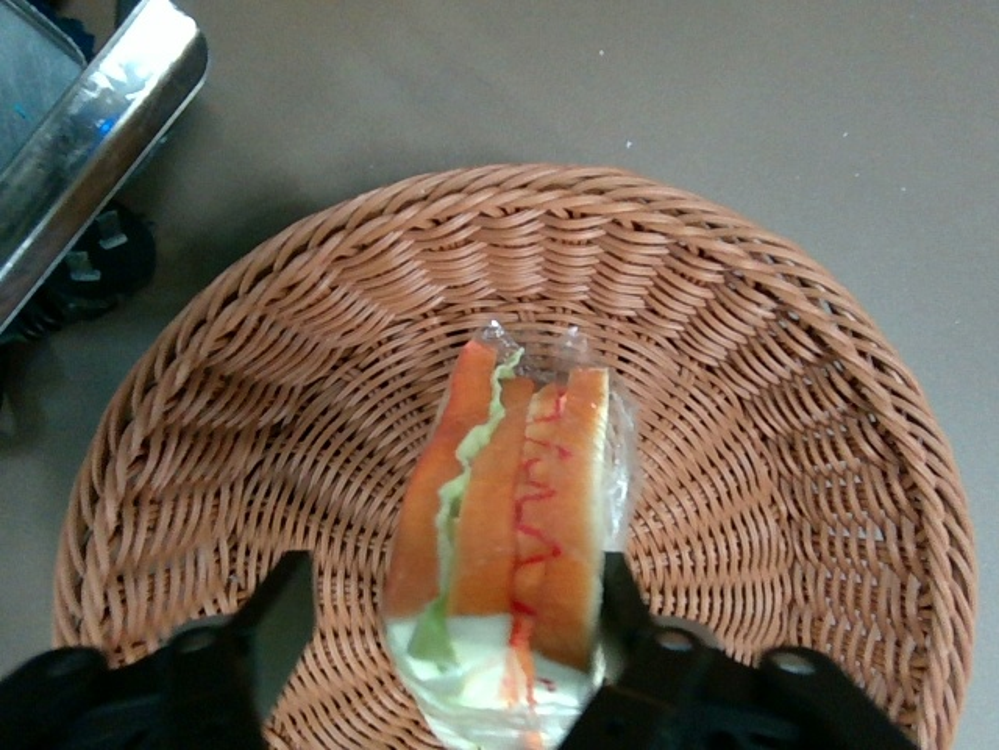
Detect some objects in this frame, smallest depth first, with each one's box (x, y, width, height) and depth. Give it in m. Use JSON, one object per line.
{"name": "wrapped hot dog sandwich", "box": [382, 327, 252, 421], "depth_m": 0.139}
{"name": "silver metal tray", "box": [0, 0, 208, 331], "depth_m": 0.148}
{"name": "round wicker basket", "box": [55, 166, 921, 582], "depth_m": 0.229}

